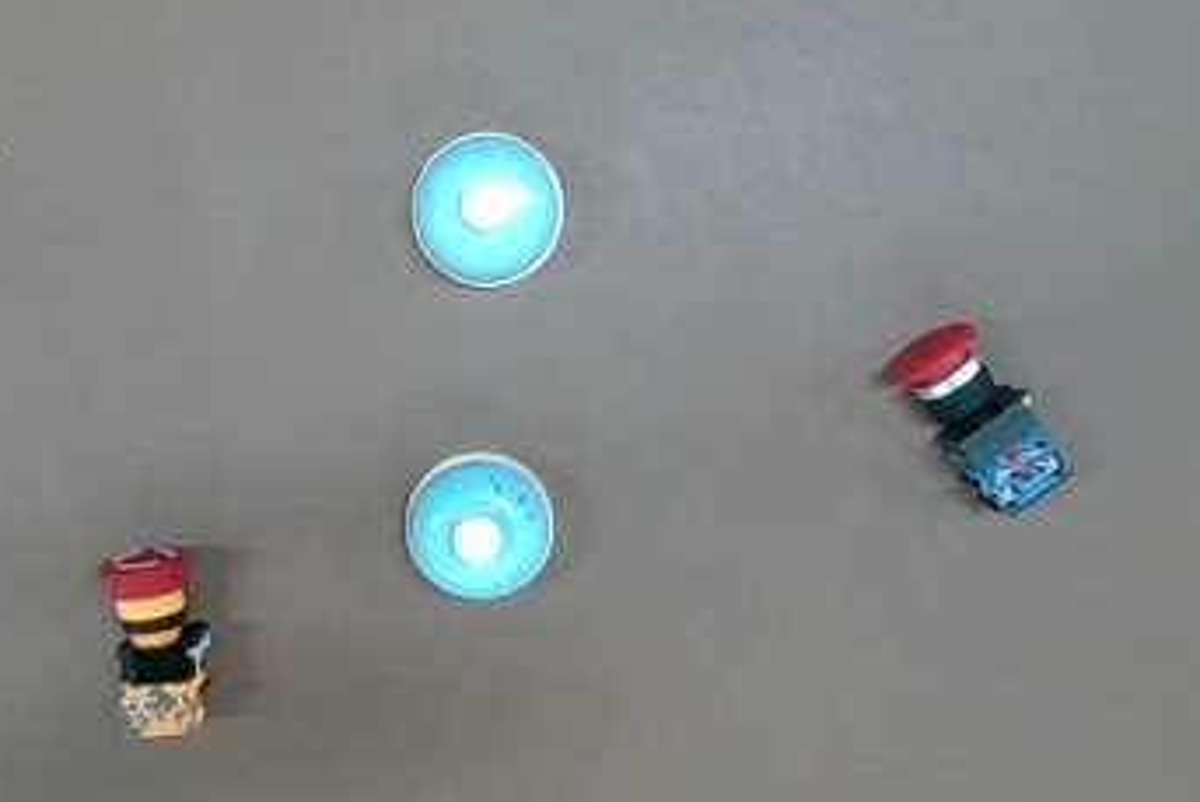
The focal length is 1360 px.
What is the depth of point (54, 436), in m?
0.59
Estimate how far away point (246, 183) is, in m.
0.58
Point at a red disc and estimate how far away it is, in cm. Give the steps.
Pixel: (939, 348)
Edge pixels: (892, 377), (974, 337)
Span in pixels = √((974 − 892)² + (377 − 337)²) = 91 px
Real span ≈ 3.6 cm
Distance from the camera = focal length × real span / span in pixels = 1360 × 3.6 / 91 = 53.8 cm
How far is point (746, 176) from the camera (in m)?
0.57
